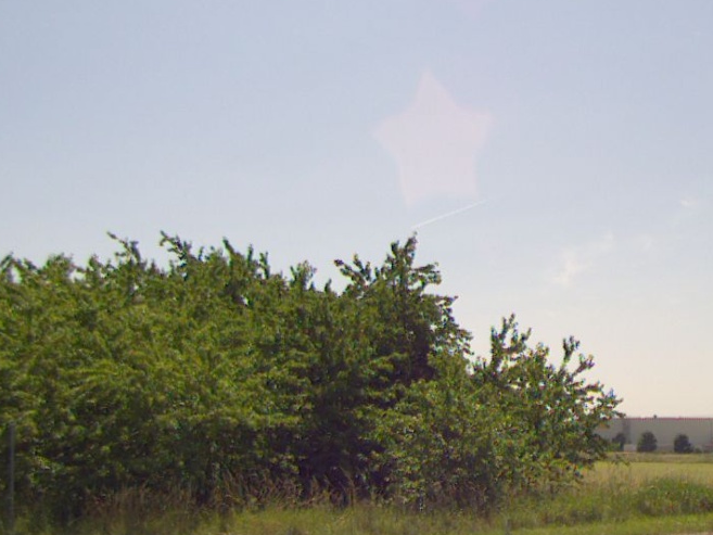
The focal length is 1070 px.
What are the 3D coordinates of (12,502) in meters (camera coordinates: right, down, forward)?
(-7.51, 5.03, 24.28)

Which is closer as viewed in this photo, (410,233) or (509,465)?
(509,465)

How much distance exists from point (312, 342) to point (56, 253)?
30.4 ft

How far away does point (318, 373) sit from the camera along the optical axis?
27021 mm

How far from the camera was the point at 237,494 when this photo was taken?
25.4m

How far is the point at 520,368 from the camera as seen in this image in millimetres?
27693

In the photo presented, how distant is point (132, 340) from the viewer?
2380cm

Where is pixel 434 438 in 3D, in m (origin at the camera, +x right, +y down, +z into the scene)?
(1.73, 3.59, 23.18)

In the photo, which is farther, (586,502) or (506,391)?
(506,391)

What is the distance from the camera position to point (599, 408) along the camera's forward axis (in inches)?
1053

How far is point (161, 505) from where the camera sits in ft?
69.7

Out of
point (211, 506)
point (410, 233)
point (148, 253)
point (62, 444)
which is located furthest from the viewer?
point (148, 253)

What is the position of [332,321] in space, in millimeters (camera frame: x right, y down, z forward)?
(-514, 1242, 25427)

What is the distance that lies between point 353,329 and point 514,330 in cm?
442

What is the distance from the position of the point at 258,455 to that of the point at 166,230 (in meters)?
14.8

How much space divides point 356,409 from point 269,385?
2415 millimetres

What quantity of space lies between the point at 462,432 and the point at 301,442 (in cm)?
441

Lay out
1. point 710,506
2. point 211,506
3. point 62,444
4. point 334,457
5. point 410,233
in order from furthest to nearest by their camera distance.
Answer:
point 410,233 > point 62,444 > point 334,457 > point 710,506 > point 211,506

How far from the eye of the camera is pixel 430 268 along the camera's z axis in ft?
96.8

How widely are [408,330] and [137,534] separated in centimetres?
1202

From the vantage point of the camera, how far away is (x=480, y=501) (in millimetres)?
21371

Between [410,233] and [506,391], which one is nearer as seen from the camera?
[506,391]

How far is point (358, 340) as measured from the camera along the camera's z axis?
24.9 meters
